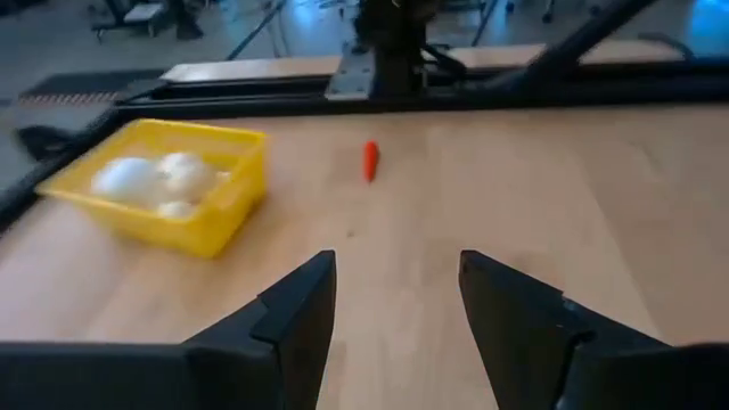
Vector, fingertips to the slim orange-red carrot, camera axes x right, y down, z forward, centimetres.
(-0.7, -8.4, 28.2)
